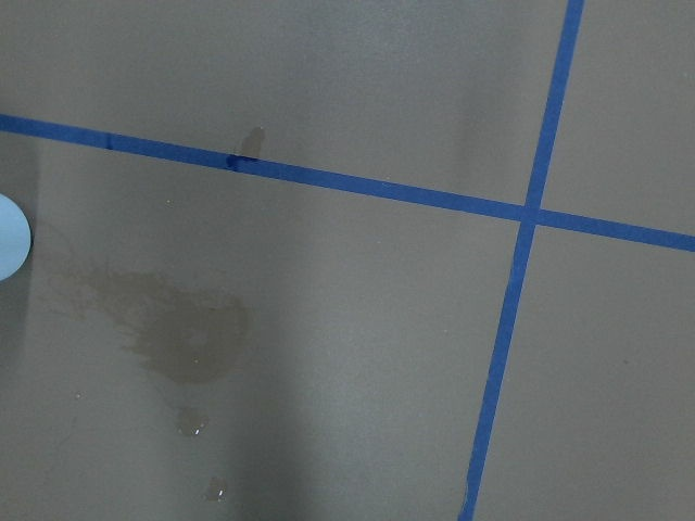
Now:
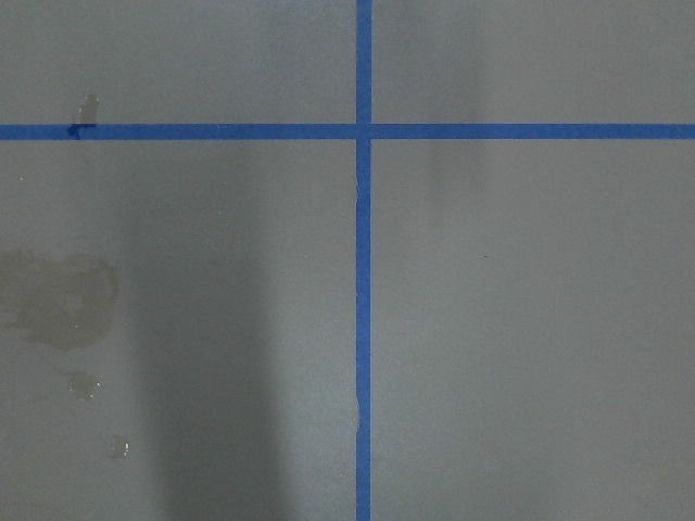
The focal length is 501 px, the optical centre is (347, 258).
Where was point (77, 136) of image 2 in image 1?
[235, 168]
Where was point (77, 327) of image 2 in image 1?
[197, 362]
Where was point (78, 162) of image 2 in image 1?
[231, 195]
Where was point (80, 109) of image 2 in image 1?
[244, 140]
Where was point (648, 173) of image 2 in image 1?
out of view
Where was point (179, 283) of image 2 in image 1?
[310, 336]
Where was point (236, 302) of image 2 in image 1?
[364, 364]
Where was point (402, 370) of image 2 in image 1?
[517, 461]
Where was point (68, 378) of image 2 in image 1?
[178, 411]
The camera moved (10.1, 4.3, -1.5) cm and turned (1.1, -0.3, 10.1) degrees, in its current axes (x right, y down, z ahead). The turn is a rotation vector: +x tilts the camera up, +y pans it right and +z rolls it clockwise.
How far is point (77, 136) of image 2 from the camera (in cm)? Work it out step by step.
Same point in image 1: (235, 168)
Lens distortion: small
Without the rotation = (235, 168) rotated by (-1.1, 0.3, -10.1) degrees = (225, 199)
Parallax in x = 225 - 77 = 148 px
Pixels from centre = 225 - 347 = -122 px
Depth = (focal length * move right - pixels from centre * move ahead) / parallax = (501 * 10.1 - (-122) * (-1.5)) / 148 = (5060.1 - 183) / 148 = 4877.1 / 148 = 33.0 cm
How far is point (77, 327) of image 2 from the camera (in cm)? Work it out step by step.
Same point in image 1: (197, 362)
Lens distortion: small
Without the rotation = (197, 362) rotated by (-1.1, 0.3, -10.1) degrees = (221, 396)
Parallax in x = 221 - 77 = 144 px
Pixels from centre = 221 - 347 = -126 px
Depth = (focal length * move right - pixels from centre * move ahead) / parallax = (501 * 10.1 - (-126) * (-1.5)) / 144 = (5060.1 - 189) / 144 = 4871.1 / 144 = 33.8 cm
